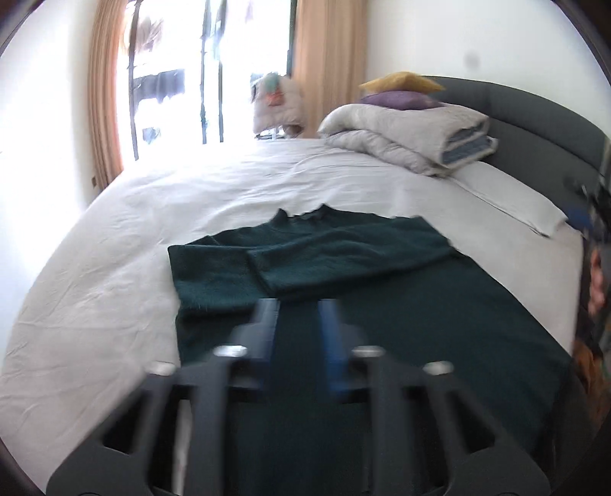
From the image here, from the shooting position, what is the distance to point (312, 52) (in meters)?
1.76

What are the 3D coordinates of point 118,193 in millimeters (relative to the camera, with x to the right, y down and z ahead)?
(-576, -159, 571)

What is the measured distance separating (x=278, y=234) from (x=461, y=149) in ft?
3.54

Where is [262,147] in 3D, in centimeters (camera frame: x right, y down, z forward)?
(-21.2, -53.4, 122.3)

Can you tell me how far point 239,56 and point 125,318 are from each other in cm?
267.1

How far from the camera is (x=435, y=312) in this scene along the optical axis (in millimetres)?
255

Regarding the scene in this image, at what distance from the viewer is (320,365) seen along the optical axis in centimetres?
19.6

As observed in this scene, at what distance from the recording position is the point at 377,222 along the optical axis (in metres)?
0.45

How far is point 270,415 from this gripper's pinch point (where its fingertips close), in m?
0.11

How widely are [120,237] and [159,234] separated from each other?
94 millimetres

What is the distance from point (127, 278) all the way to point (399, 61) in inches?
98.47

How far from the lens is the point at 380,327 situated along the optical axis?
0.24 meters

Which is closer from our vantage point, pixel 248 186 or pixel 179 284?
pixel 179 284

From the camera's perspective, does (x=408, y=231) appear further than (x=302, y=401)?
Yes

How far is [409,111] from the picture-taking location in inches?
36.76

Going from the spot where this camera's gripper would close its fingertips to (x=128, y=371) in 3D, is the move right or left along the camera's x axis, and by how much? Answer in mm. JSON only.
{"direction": "left", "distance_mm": 178}

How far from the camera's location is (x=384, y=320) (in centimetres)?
24.9

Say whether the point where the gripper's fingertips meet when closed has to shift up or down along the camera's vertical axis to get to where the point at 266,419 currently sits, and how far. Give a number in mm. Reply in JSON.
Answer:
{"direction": "down", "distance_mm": 104}

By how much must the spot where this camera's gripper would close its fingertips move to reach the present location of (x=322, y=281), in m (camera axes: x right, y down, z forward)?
(0.028, 0.013, 0.160)

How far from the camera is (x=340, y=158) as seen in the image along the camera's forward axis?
104.3 centimetres

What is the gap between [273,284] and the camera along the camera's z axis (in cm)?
28.3

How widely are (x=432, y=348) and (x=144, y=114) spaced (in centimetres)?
289.1

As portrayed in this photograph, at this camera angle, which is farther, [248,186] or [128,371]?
[248,186]

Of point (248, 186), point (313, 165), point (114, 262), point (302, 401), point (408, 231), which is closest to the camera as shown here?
point (302, 401)

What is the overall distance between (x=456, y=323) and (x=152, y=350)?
35.5cm

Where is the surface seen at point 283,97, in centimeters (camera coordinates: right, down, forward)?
(-15.4, -131.8, 182.8)

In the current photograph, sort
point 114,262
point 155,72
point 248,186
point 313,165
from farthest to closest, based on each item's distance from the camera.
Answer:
point 155,72 > point 313,165 > point 248,186 > point 114,262
